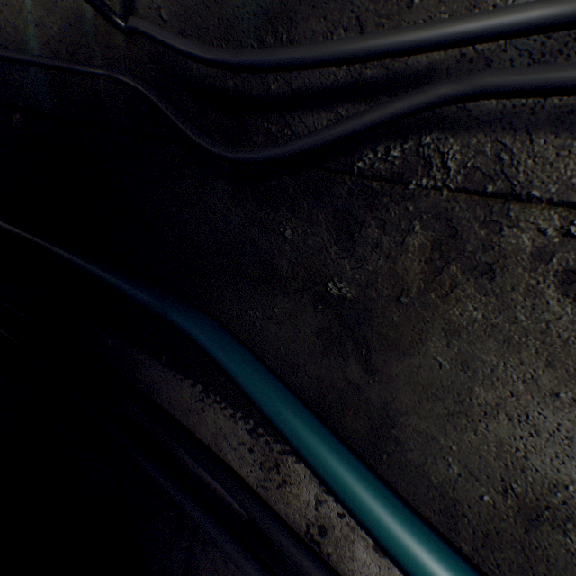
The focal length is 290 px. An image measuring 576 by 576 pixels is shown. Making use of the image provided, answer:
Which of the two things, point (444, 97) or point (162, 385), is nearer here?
point (444, 97)

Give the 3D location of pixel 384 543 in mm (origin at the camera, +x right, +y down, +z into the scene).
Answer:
(219, 577, 651)

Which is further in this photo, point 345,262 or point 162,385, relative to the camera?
point 162,385

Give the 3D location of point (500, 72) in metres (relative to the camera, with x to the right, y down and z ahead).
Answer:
(0.37, -0.38, 0.50)

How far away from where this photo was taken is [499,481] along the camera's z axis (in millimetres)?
650

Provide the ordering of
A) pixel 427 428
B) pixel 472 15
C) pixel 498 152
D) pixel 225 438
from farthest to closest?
pixel 225 438
pixel 427 428
pixel 498 152
pixel 472 15

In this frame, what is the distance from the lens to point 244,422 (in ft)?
3.52

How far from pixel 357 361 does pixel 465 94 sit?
675 mm

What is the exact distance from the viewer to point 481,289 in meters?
0.66

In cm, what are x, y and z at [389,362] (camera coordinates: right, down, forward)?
(28, 21, 80)

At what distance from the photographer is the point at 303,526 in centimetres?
96

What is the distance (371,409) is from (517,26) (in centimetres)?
88

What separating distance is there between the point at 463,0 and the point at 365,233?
0.51 meters

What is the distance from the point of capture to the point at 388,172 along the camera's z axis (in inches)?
29.8

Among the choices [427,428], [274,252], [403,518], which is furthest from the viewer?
[274,252]

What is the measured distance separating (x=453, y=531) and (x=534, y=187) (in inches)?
32.0

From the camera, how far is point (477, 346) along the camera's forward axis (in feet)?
2.20

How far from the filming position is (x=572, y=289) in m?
0.57

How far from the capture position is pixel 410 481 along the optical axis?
76cm

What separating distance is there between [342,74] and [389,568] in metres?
1.33

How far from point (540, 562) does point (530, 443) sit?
0.80ft

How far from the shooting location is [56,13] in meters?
1.22

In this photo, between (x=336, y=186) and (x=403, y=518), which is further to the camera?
(x=336, y=186)
